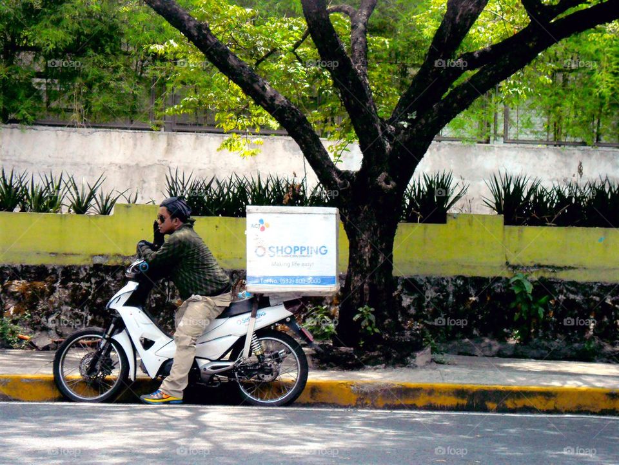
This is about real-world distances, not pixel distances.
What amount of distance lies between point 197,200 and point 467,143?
7.61 metres

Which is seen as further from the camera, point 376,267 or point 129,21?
point 129,21

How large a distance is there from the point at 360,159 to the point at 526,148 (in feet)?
11.7

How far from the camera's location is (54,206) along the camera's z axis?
38.5 ft

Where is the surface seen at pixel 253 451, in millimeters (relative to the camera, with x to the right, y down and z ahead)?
(-390, 1527, 5652)

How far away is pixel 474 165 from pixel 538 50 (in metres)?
8.52

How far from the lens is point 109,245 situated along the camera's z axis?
37.1 ft

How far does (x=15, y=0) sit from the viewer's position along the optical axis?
16.0 metres

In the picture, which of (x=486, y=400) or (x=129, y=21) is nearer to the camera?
(x=486, y=400)

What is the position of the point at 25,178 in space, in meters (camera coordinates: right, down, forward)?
(-5.82, -1.10, 16.56)

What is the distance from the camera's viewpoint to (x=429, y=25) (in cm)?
1541

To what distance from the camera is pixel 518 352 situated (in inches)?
428

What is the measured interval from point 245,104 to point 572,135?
848 centimetres

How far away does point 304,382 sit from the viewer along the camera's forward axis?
752cm

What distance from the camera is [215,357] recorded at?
753 cm

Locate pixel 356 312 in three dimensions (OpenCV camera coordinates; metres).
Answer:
(0.54, 0.92, 9.26)

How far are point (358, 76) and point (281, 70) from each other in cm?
281

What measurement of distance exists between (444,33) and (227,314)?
4.19 m

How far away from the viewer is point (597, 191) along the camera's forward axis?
38.4 feet

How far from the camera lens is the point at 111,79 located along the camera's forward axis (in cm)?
1702

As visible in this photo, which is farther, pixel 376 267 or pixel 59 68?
pixel 59 68

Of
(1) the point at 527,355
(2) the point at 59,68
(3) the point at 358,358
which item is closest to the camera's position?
(3) the point at 358,358

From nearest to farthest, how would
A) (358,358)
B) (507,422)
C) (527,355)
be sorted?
(507,422) → (358,358) → (527,355)
